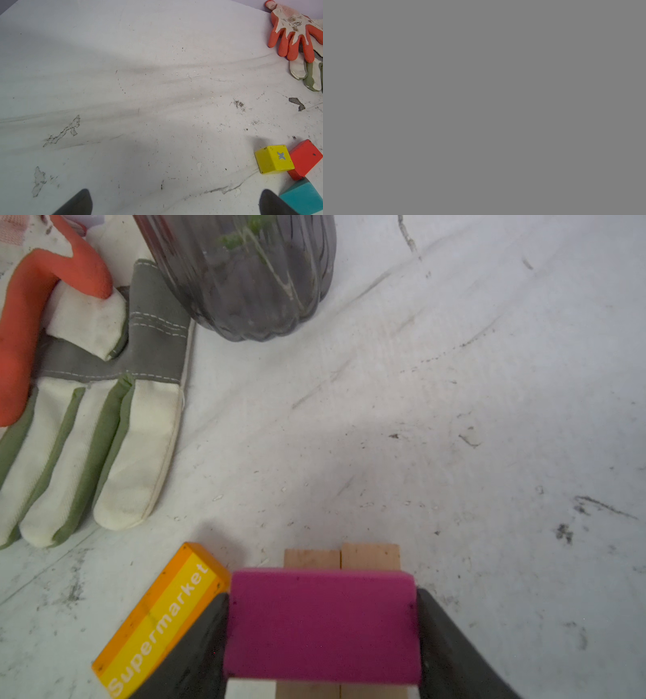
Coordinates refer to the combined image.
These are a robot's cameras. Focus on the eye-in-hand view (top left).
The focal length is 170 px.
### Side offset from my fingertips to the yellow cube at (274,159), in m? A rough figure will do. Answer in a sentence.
To be in line with the yellow cube at (274,159), the fingertips should slide 0.12 m right.

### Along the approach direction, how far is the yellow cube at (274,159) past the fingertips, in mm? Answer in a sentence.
For the fingertips to be even with the yellow cube at (274,159), the arm must advance 96 mm.

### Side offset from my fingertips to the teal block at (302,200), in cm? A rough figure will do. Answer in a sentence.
Laterally, the teal block at (302,200) lies away from the gripper tips by 15 cm right.

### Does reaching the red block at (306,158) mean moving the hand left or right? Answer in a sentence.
Horizontally, the red block at (306,158) is offset from the gripper to the right.

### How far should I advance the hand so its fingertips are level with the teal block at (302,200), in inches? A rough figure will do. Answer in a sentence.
Along the gripper's pointing direction, the teal block at (302,200) lies ahead of the fingertips by 3 in.

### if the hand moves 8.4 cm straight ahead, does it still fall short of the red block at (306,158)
Yes

